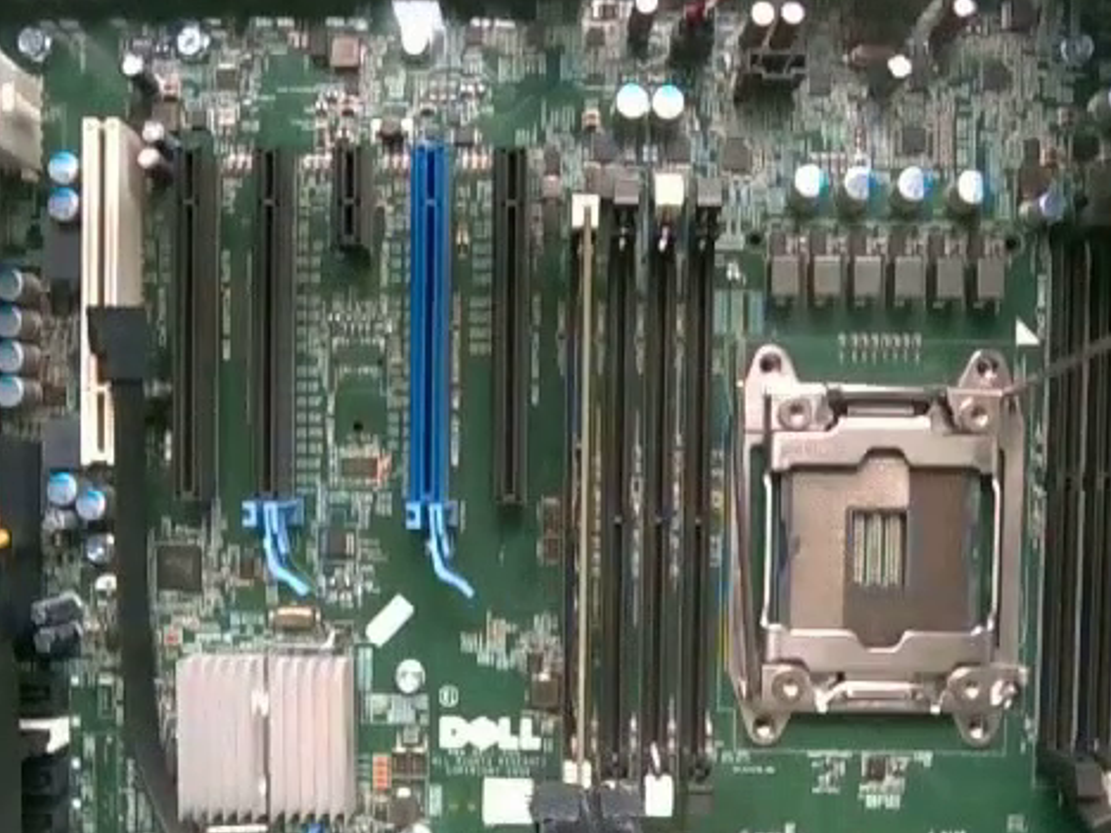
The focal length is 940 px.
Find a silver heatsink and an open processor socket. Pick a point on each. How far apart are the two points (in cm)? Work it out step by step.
Silver heatsink: pixel (264, 736), depth ≈ 23.9 cm
Open processor socket: pixel (877, 539), depth ≈ 24.1 cm
Gap in the image plane ≈ 16.5 cm
Depth gap = 24.1 − 23.9 = 0.2 cm
Straight-line distance = √(gap in the image plane² + depth gap²) = √(16.5² + 0.2²) = 16.5 cm
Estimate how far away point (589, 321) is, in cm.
23.9
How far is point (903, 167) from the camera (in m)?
0.241
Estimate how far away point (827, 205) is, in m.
0.241
